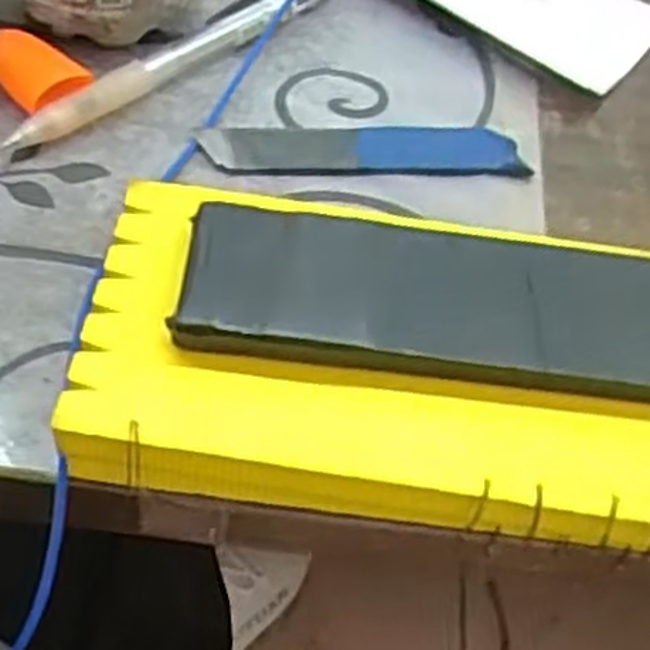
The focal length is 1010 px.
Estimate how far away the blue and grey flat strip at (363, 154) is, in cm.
31.5
